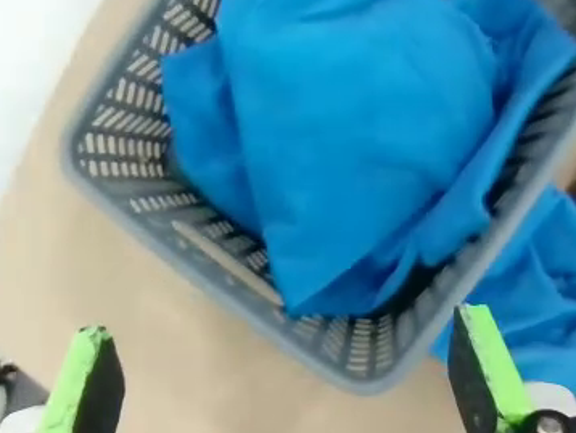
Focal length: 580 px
### Tell me if the point at (126, 137) is nearer to the camera than 300 mm. Yes or no?
No.

### Tell me if the point at (366, 337) is nearer to the camera than 500 mm. Yes or no?
Yes.

### Tell me if the point at (272, 353) is nearer to the camera than 600 mm. Yes or no?
Yes.

### Tell me if the point at (311, 383) is nearer to the camera than 600 mm. Yes or no?
Yes.

### Tell me if the point at (201, 230) is nearer to the camera than 200 mm. Yes or no?
No.

